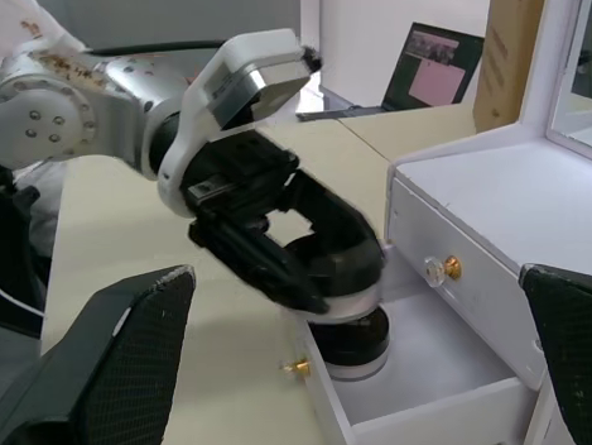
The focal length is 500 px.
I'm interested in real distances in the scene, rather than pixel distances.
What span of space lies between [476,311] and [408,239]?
7.5cm

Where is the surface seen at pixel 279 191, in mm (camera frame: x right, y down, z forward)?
(-9, -18, 290)

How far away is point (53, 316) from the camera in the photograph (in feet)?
1.25

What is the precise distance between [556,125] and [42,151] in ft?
1.12

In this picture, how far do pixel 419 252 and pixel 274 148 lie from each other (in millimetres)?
114

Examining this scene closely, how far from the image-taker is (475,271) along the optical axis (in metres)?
0.26

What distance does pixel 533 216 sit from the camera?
26.8 centimetres

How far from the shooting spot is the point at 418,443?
0.829ft

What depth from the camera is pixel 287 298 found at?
0.23 meters

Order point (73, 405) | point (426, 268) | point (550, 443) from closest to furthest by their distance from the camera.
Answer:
point (73, 405) → point (550, 443) → point (426, 268)

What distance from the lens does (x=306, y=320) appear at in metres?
0.28

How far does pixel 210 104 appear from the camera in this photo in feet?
0.75

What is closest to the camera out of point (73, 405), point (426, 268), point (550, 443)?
point (73, 405)

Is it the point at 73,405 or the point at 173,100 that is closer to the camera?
the point at 73,405

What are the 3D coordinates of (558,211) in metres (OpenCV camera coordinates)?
(0.146, -0.006, 0.269)

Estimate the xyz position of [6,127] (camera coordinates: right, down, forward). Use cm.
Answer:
(-16.1, -5.3, 28.3)

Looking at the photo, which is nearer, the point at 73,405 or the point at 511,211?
the point at 73,405

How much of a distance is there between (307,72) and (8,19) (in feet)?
3.74

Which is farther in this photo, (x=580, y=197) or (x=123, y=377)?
(x=580, y=197)

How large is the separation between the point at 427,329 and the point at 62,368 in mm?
314

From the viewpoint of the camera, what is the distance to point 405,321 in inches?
13.98

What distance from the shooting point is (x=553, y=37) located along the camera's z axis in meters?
0.33

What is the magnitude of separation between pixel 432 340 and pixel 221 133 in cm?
20.0
